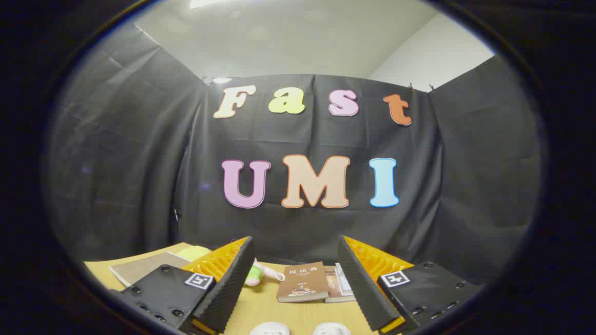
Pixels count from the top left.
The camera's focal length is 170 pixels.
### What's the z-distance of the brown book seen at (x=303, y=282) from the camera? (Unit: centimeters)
45.0

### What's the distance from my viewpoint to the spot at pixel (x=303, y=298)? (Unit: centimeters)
36.0

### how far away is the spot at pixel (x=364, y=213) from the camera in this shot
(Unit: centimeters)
82.6

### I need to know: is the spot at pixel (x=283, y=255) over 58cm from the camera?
yes

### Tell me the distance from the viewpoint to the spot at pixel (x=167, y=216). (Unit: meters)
0.808

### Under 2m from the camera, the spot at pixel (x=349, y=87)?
yes

